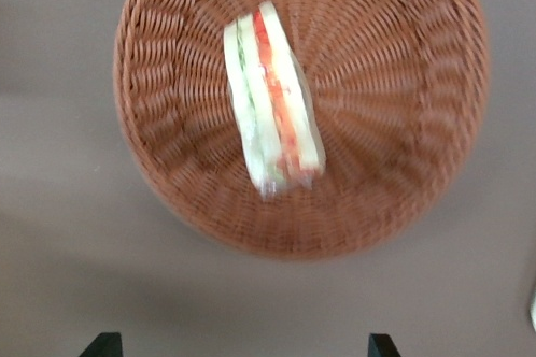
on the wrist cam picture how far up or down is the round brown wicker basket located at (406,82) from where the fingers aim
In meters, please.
up by 0.125m
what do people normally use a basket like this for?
it's normally used for holding or serving food and other small items.
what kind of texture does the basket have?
woven, with ribs spreading out from the middle
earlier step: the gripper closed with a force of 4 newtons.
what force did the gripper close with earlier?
it closed with a force of 4 newtons.
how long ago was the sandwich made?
i can't tell from the photo when the sandwich was made.
